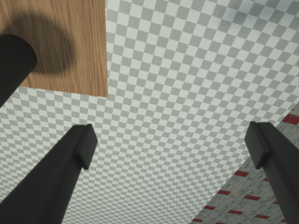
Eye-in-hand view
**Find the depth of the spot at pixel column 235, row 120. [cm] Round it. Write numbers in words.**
Twenty-eight centimetres

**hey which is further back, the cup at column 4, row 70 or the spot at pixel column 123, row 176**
The spot at pixel column 123, row 176

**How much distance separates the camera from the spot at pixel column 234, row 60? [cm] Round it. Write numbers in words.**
Twenty-two centimetres

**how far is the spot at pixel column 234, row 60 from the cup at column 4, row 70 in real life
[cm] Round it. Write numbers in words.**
Twenty-four centimetres

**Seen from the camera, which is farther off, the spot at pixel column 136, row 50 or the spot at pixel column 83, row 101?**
The spot at pixel column 83, row 101

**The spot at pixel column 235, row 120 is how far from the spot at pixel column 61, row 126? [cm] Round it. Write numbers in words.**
Twenty-six centimetres

